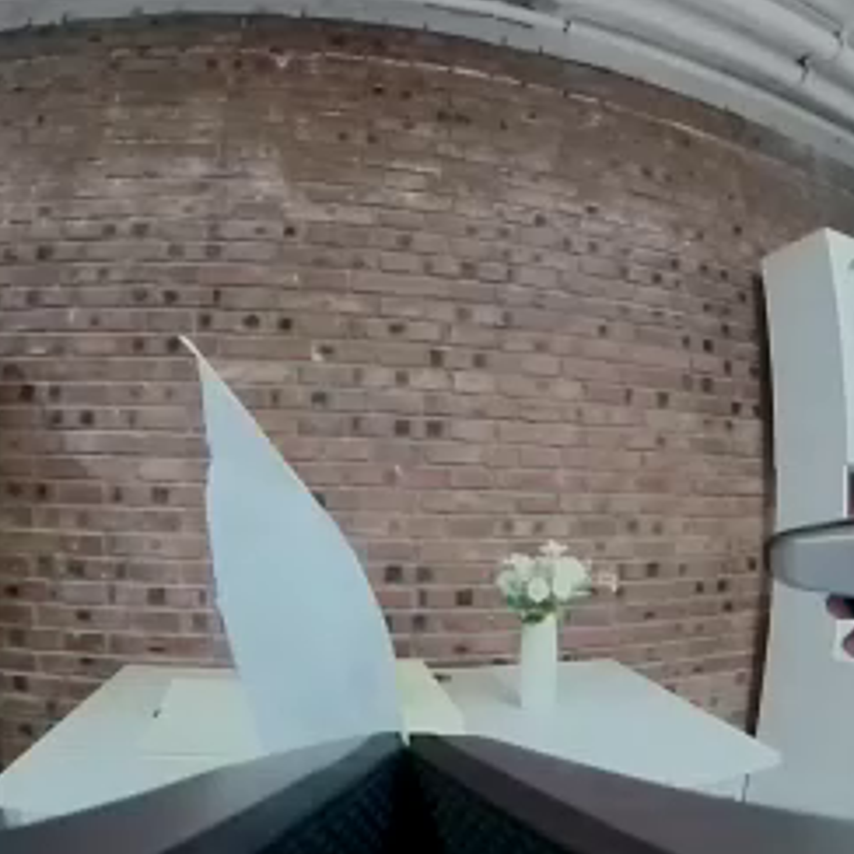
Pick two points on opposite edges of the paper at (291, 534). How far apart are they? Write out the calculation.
Physical span ~ 3.3 cm
Opposite edges: (215, 557), (333, 523)
Span in pixels = sqrt((333 - 215)**2 + (557 - 523)**2) = 123 px
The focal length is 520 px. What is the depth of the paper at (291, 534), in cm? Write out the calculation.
Distance = focal length * physical span / span in pixels = 520 * 3.3 / 123 = 14.0 cm
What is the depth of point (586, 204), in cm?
136.9
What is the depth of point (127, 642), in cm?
113.1
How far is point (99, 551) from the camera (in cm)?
112.3
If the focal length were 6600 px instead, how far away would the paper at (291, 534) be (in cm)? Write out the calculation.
Distance = focal length * physical span / span in pixels = 6600 * 3.3 / 123 = 177.1 cm
